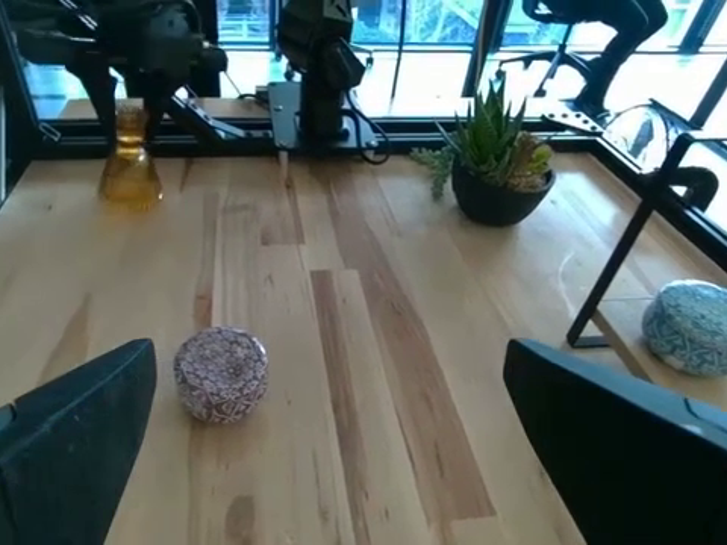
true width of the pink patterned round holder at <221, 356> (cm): 5.9
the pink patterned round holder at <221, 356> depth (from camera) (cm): 32.9
